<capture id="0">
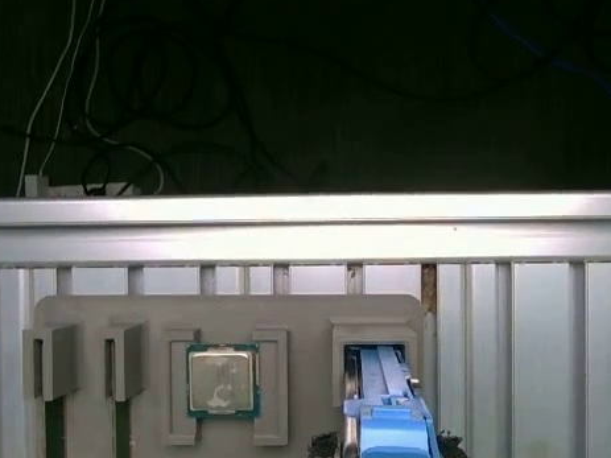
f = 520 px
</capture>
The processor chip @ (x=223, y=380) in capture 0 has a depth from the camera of 10.4 inches.
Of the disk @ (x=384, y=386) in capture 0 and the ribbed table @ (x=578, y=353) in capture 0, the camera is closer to the disk.
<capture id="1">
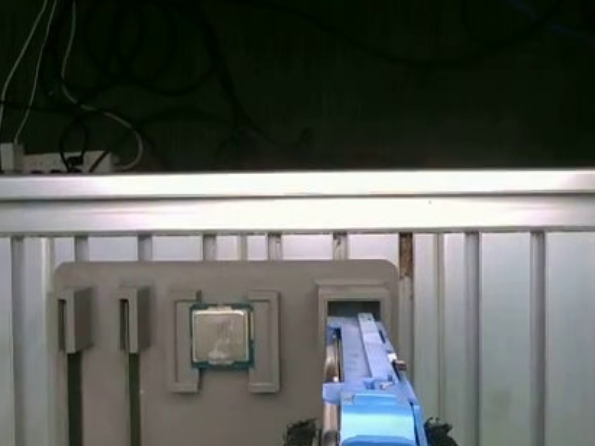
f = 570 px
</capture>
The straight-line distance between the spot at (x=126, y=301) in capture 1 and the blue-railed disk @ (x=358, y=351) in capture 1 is 7.0 inches.
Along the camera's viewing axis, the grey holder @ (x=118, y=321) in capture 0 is 10.9 inches out.
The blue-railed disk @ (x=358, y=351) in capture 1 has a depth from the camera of 7.8 inches.
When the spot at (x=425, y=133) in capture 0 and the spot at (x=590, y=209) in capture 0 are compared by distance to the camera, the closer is the spot at (x=590, y=209) in capture 0.
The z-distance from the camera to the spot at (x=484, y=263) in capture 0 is 10.8 inches.
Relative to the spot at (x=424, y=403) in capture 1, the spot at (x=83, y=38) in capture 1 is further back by 34.2 inches.
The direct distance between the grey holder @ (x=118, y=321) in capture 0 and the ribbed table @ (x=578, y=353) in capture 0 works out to 9.7 inches.
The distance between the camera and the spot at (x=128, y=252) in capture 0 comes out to 11.4 inches.
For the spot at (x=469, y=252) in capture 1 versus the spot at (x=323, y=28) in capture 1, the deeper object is the spot at (x=323, y=28) in capture 1.
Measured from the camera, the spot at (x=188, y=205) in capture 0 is 11.3 inches away.
